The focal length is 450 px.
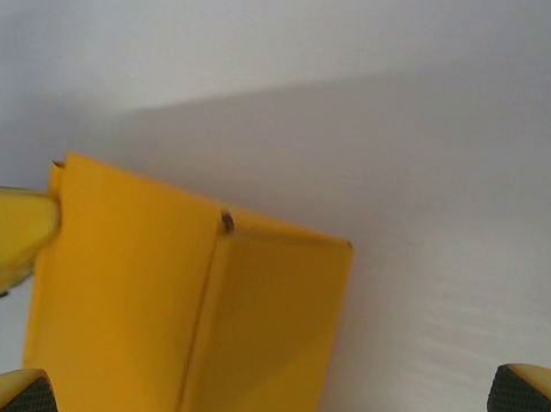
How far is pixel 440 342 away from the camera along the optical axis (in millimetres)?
143

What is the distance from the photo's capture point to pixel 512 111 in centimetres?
13.6

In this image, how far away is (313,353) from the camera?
0.476 ft

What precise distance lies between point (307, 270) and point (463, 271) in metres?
0.050

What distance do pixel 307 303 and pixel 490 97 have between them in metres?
0.085

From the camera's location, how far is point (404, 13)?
0.511 ft

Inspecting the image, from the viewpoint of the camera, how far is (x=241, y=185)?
19.2 centimetres

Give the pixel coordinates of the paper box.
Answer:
[165,335]

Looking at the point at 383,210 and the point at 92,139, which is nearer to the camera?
the point at 383,210

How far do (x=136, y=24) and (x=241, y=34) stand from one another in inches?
2.88

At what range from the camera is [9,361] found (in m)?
0.294

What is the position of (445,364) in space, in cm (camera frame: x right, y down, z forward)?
(5.5, 5.1, 14.2)

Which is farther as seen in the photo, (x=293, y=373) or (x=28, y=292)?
(x=28, y=292)

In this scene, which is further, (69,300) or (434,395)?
(69,300)

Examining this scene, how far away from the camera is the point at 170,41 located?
0.723ft

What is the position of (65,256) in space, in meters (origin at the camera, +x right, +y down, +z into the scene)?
(-0.086, 0.021, 0.181)

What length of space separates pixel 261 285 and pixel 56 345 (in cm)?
10.8

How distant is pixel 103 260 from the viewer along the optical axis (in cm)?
15.6
